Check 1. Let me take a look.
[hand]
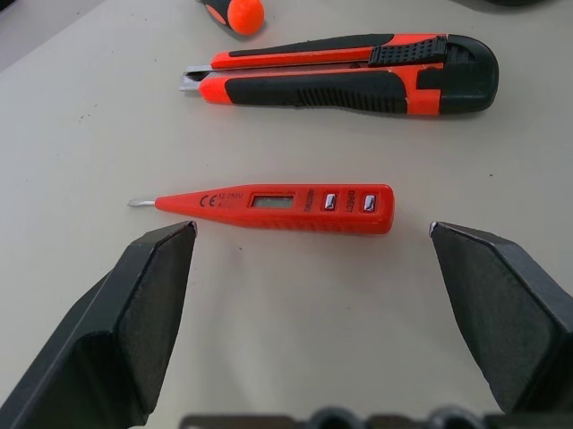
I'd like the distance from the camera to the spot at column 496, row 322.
72 mm.
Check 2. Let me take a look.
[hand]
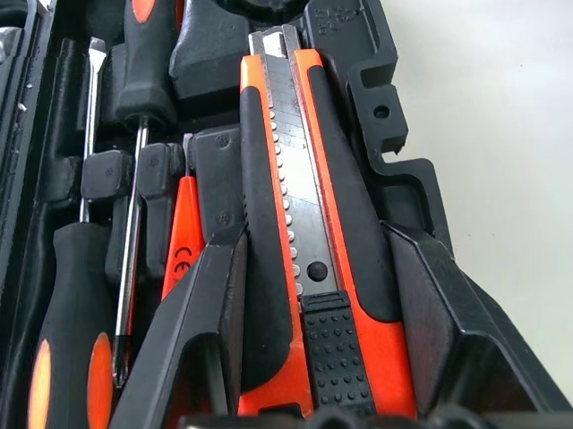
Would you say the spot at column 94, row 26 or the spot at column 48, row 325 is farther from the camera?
The spot at column 94, row 26.
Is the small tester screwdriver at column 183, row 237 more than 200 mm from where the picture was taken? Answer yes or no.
No.
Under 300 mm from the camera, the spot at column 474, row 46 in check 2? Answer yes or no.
Yes.
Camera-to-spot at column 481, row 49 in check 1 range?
133 mm.
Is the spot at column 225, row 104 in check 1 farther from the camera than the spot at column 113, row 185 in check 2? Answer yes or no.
Yes.
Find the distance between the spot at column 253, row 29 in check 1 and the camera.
198 mm.
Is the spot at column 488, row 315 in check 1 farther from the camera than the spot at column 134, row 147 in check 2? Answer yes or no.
No.
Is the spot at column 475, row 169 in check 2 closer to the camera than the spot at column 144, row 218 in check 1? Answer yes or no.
Yes.
